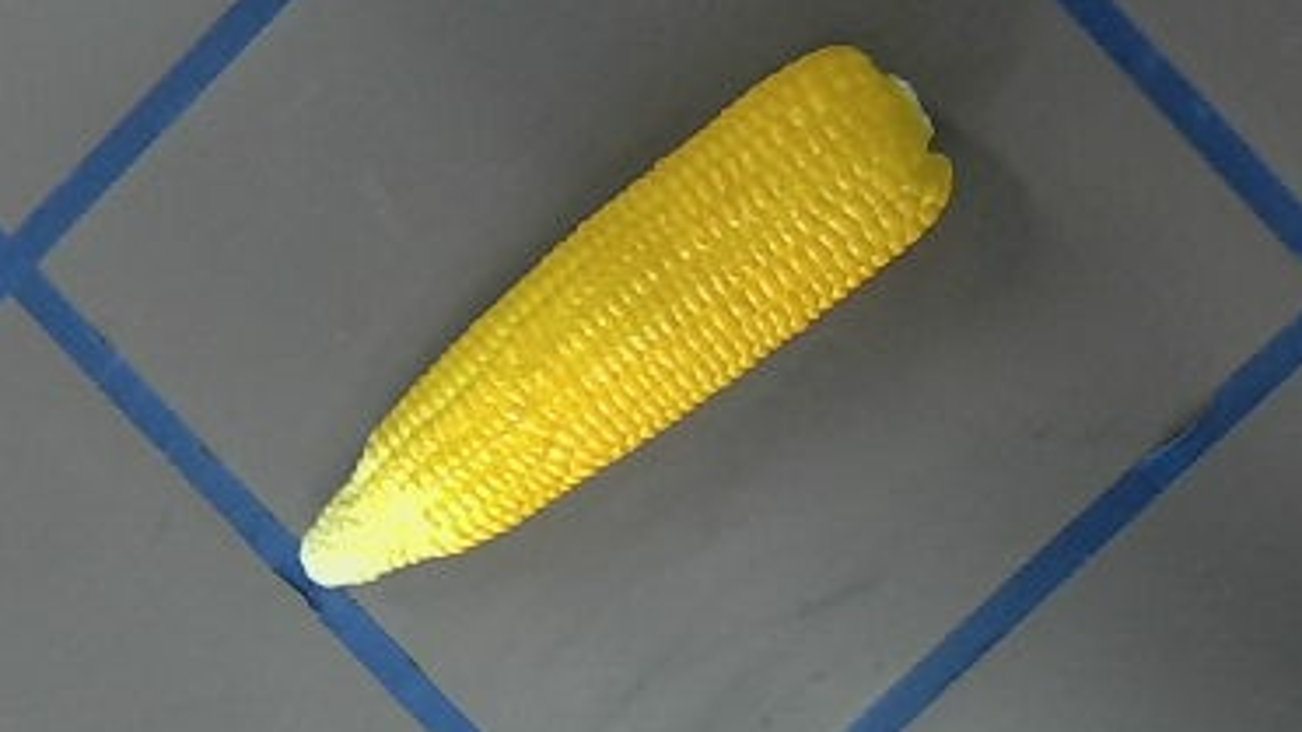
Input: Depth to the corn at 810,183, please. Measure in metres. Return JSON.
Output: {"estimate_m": 0.352}
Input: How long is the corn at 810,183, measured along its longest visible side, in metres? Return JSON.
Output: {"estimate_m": 0.181}
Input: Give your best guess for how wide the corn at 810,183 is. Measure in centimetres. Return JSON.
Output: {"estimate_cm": 4.7}
